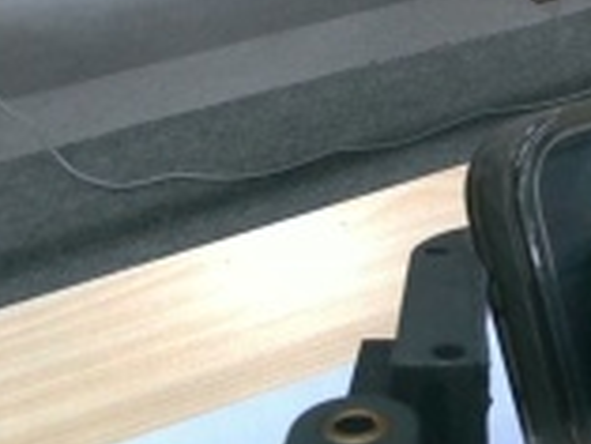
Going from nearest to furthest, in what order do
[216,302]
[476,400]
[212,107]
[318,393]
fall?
[476,400] → [318,393] → [216,302] → [212,107]

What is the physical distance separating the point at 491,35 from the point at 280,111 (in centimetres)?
45.3

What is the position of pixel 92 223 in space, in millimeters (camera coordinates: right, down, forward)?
(-320, 4, 1446)

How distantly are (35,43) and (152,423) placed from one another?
5.749 feet

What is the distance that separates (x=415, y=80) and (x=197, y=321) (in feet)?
4.266

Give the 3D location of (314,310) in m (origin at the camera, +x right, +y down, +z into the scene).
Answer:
(0.008, 0.034, 0.317)

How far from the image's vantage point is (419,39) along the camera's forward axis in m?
1.659

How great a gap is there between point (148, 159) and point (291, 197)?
0.953 ft

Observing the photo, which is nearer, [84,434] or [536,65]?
[84,434]

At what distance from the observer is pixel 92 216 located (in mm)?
1457

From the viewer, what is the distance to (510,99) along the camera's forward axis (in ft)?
4.794

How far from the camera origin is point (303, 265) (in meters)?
0.336

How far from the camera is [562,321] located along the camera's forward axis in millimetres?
91

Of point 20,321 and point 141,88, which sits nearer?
point 20,321

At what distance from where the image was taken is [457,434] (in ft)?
0.247

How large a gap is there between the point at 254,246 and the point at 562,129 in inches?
10.39

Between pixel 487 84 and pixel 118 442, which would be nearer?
pixel 118 442

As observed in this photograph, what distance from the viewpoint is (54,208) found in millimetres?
1492

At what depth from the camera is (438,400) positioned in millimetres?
75

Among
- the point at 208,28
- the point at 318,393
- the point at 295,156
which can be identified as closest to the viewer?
the point at 318,393

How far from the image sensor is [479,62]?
5.129ft

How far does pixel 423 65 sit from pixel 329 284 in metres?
1.329

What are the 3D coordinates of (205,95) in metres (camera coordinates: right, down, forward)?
(-0.162, -0.241, 1.653)
